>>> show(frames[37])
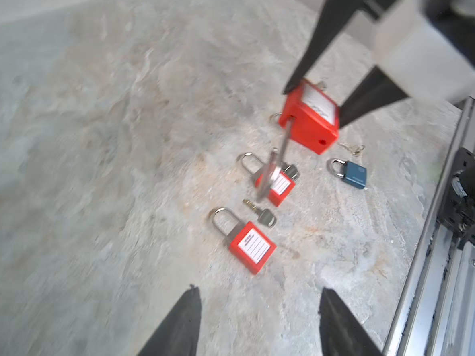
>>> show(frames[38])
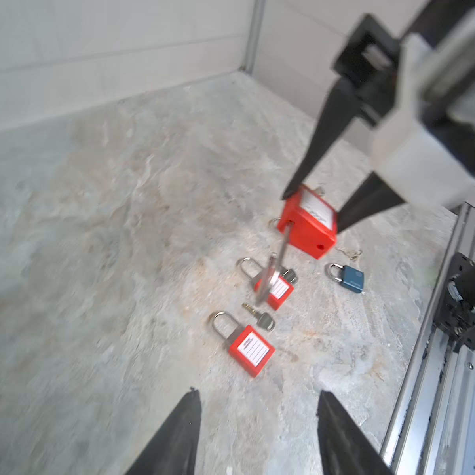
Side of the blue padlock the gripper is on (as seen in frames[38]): left
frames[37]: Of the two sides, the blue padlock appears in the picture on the right.
